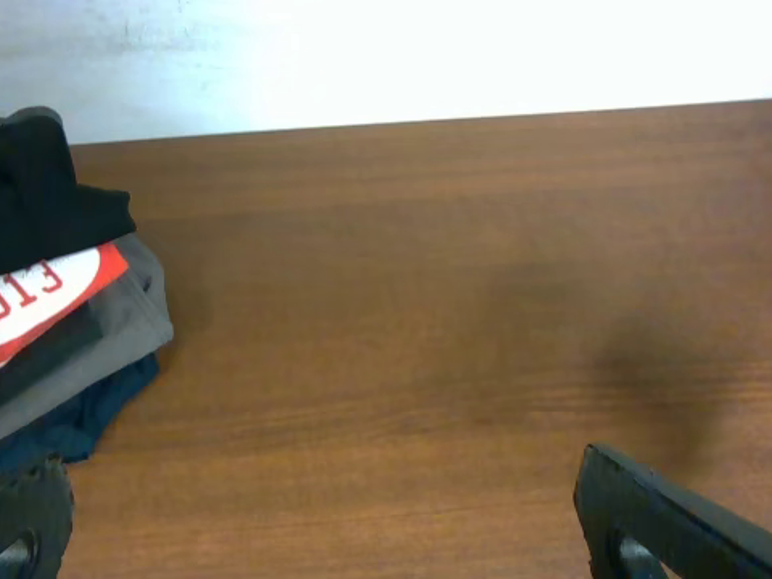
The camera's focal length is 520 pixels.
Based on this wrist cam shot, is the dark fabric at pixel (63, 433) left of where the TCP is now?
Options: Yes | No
Yes
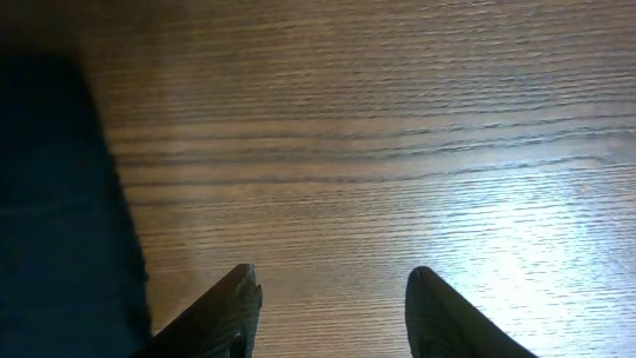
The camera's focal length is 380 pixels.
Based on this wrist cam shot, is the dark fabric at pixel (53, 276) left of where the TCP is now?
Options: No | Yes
Yes
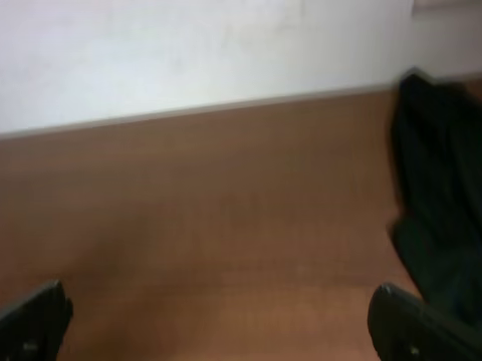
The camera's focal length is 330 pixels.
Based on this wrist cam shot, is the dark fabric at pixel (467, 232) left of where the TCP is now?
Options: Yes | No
No
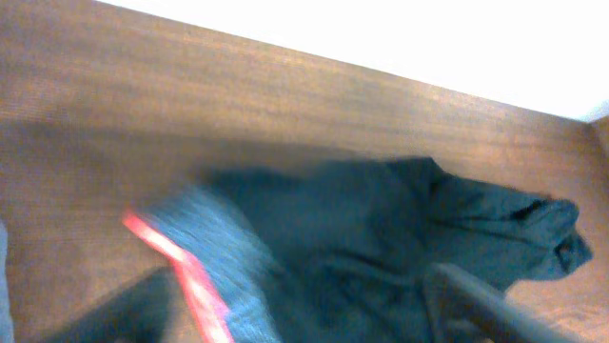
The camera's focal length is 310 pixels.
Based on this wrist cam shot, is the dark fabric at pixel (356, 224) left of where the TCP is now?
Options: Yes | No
No
